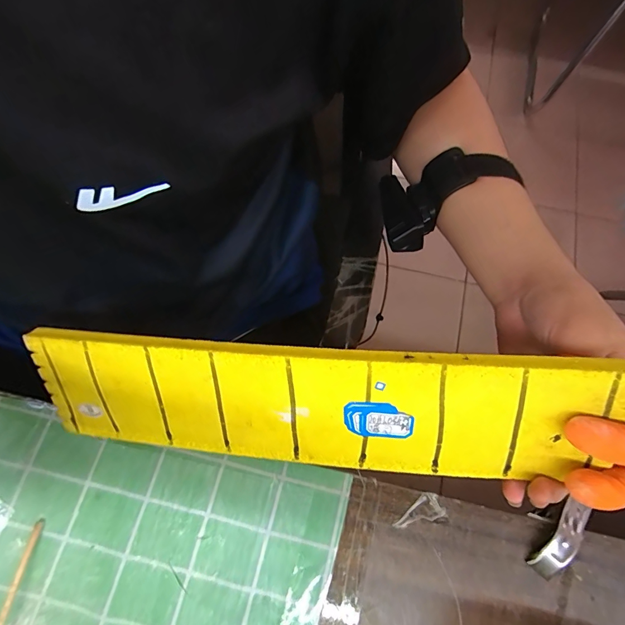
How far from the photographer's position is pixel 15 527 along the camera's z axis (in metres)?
0.284

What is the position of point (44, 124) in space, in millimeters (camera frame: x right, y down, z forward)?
(-114, -80, 170)

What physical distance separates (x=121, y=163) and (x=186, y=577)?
0.900ft

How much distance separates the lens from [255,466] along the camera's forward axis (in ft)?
0.976

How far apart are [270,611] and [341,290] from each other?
269 mm

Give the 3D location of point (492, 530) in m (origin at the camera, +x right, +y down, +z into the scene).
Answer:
(0.136, 0.165, 0.280)

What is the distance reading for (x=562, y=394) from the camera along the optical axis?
7.48 inches

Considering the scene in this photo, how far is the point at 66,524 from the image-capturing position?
0.936 feet

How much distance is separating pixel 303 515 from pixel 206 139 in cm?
26.0

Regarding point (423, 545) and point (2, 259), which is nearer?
point (2, 259)

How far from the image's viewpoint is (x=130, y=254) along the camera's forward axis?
0.258 metres

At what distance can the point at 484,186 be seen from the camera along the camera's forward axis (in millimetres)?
299

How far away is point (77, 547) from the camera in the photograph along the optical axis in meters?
0.281

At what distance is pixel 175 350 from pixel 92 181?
9.6cm

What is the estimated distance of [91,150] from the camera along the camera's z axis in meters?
0.183

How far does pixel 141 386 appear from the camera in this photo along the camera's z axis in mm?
240

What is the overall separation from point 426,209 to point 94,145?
0.824ft

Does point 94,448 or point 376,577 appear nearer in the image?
point 376,577

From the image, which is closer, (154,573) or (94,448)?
(154,573)

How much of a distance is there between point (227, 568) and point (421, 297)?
36.54 inches

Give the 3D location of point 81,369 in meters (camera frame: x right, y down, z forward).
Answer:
(-0.146, 0.037, 0.246)
